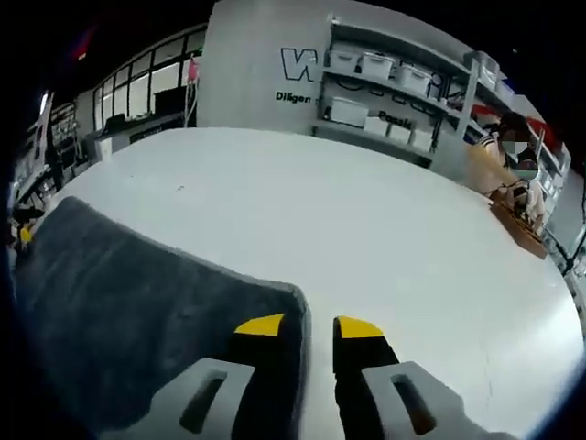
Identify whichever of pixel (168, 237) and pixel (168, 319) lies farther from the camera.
Pixel (168, 237) lies farther out.
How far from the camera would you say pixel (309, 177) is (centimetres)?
Around 38.8 centimetres.
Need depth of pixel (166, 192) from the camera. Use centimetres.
That's 27.8 centimetres.
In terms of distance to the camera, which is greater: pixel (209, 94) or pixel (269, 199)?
It's pixel (209, 94).
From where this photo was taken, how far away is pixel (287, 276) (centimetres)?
Approximately 18.7 centimetres.
